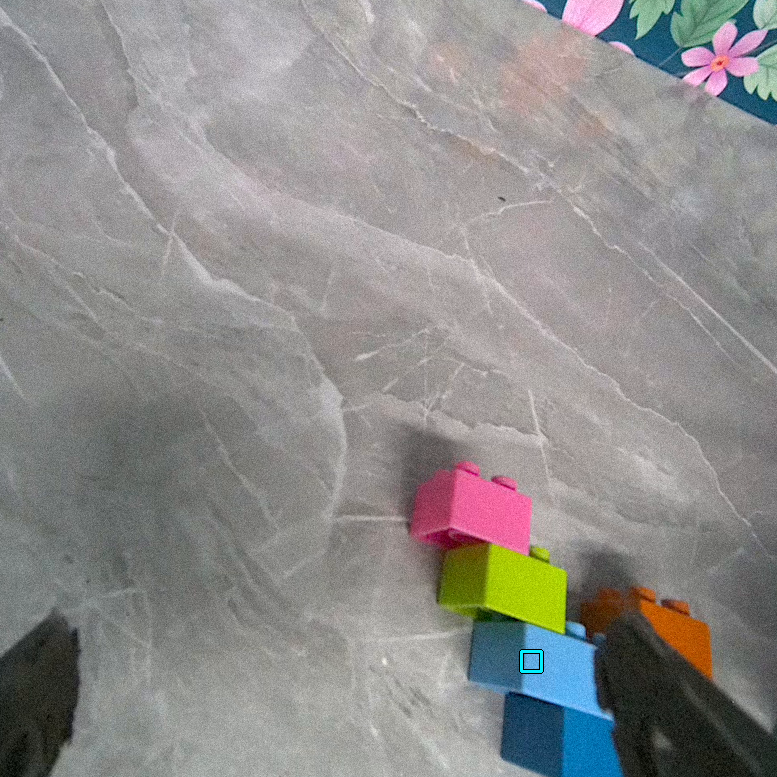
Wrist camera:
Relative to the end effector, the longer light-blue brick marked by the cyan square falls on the right.
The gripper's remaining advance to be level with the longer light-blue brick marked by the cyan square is 48 millimetres.
